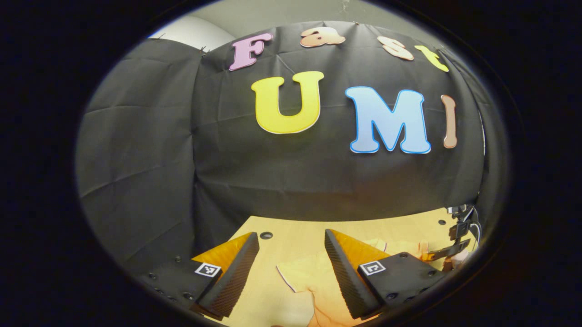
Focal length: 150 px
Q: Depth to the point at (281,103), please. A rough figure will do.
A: That's 64 cm.
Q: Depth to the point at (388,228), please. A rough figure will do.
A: That's 52 cm.
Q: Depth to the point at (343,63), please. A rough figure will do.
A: That's 53 cm.
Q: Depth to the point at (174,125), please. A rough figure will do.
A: That's 67 cm.
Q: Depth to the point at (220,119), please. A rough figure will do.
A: That's 73 cm.
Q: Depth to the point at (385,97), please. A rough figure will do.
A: That's 50 cm.
